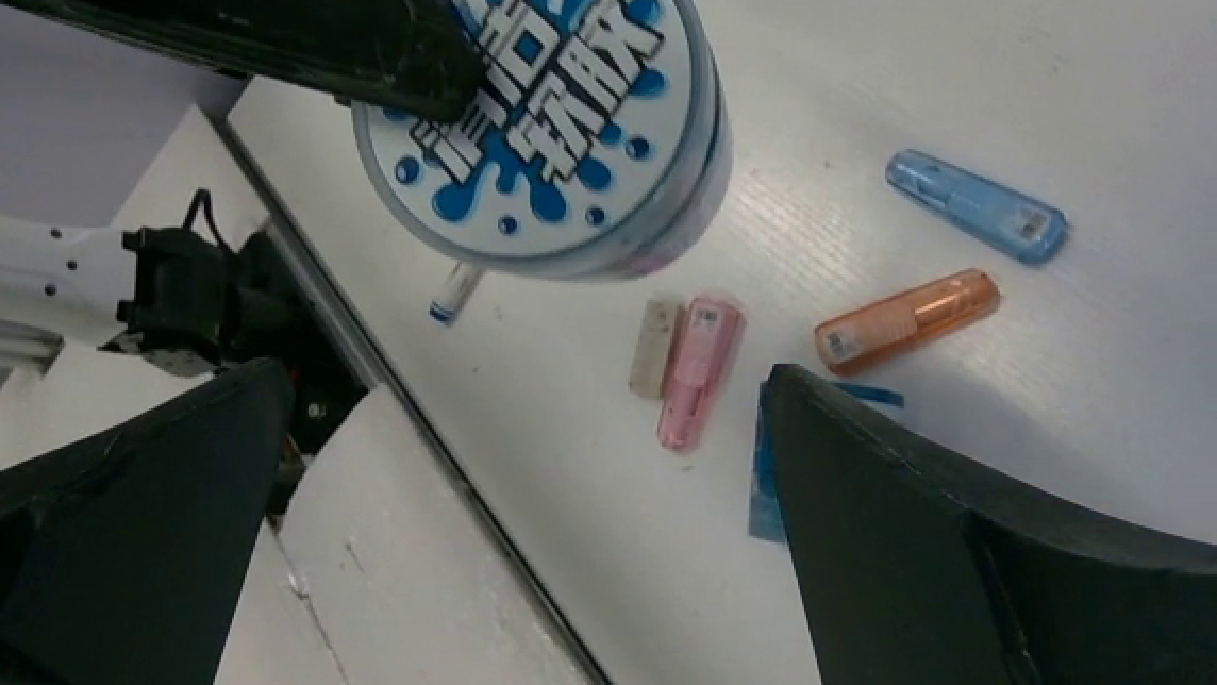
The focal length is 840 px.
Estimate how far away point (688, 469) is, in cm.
44.7
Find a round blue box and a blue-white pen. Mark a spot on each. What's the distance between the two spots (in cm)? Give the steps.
Round blue box: pixel (575, 166), depth ≈ 14.0 cm
Blue-white pen: pixel (1001, 215), depth ≈ 38.1 cm
Difference across the image ≈ 20.2 cm
Depth difference = 38.1 − 14.0 = 24.1 cm
Straight-line distance = √(difference across the image² + depth difference²) = √(20.2² + 24.1²) = 31.4 cm
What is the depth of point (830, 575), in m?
0.12
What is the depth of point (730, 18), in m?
0.50
